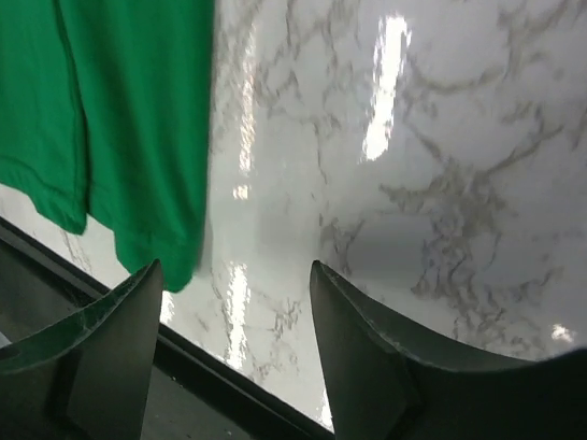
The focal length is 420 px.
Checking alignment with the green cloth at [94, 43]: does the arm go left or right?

left

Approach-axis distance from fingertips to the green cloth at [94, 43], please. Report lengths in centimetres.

approx. 9.6 centimetres

